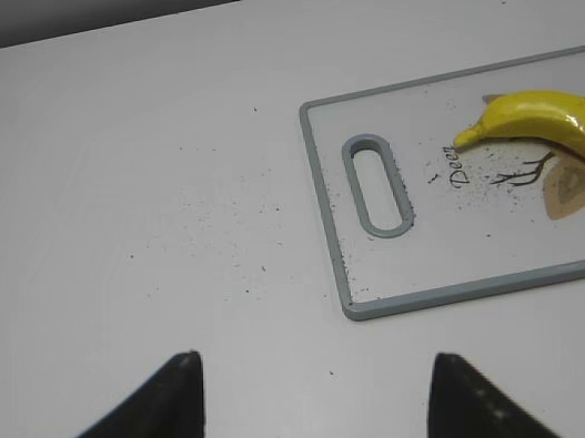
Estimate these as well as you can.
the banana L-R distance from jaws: Right 190 millimeters.
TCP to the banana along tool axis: 309 millimeters.
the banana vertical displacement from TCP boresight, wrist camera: Up 20 millimeters.
